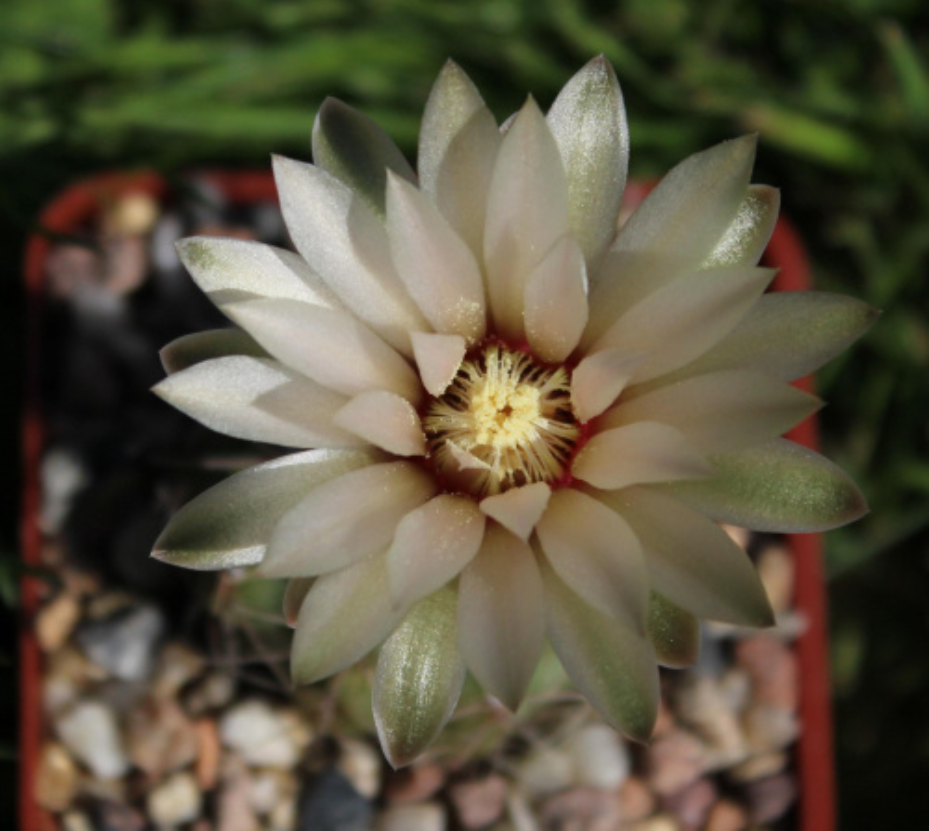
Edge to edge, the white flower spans 52 mm.
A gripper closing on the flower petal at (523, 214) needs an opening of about 6 mm.
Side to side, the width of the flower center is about 12 mm.
